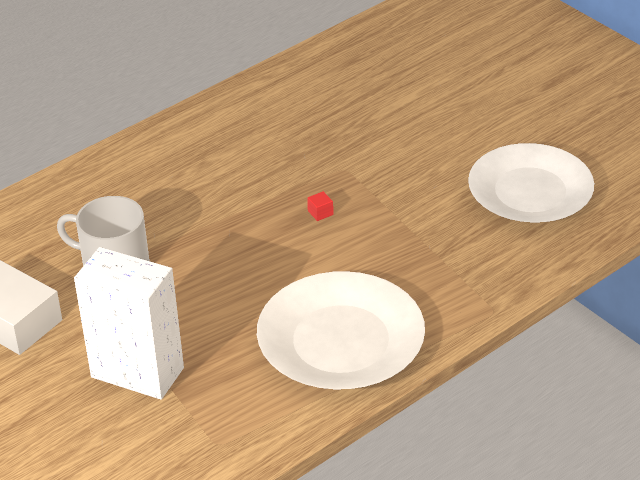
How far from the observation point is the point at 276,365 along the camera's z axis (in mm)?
2045

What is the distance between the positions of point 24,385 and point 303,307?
37.2cm

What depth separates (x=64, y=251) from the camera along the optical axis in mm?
2252

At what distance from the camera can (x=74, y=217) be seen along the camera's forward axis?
2191 mm

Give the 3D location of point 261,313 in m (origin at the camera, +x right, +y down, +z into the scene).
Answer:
(-0.076, 0.095, 2.115)

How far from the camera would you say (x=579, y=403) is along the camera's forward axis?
283.5 centimetres

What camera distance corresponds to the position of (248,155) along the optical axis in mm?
2401

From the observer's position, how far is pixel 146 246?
2.201m

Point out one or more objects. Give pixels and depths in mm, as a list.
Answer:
- plate (531, 182): 2330 mm
- block (320, 206): 2269 mm

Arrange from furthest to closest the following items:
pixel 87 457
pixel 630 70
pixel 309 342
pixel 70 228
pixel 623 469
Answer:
pixel 623 469 → pixel 630 70 → pixel 70 228 → pixel 309 342 → pixel 87 457

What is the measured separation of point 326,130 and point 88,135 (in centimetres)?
112.5

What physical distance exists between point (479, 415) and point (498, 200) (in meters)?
0.633

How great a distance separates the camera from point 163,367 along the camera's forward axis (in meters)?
2.015

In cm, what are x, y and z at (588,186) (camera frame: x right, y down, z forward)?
(37.7, -7.5, 230.0)

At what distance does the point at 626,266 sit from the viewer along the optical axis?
286.6 centimetres

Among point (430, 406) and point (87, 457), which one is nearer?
point (87, 457)

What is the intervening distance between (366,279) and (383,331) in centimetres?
8.6

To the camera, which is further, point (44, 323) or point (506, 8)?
point (506, 8)
